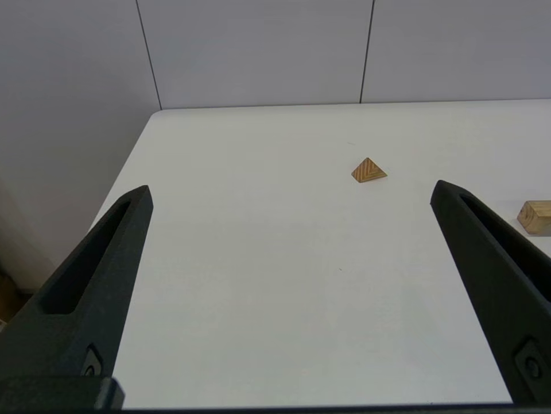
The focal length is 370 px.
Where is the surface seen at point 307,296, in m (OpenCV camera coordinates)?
(0.033, 0.094, 0.388)

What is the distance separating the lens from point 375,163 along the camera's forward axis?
0.57 metres

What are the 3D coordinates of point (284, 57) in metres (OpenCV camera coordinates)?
(0.017, -0.273, 0.681)

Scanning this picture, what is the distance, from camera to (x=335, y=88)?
720 mm

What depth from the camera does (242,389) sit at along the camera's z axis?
31.5 cm

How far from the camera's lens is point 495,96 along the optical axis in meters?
0.73

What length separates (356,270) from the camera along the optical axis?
0.41m

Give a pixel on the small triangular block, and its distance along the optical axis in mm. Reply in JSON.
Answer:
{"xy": [368, 170], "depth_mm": 543}

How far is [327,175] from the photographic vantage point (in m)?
0.55

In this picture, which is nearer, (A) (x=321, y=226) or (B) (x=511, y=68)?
(A) (x=321, y=226)

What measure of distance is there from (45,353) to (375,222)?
44.0 centimetres

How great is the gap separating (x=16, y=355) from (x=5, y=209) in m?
1.13

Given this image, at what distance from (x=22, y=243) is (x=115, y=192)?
0.74 meters

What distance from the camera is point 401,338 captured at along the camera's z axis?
0.35 meters

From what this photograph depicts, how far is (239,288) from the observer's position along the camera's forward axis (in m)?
0.40

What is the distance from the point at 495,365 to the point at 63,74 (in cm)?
80.7

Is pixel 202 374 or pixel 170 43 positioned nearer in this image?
pixel 202 374

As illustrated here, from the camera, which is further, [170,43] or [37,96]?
[37,96]
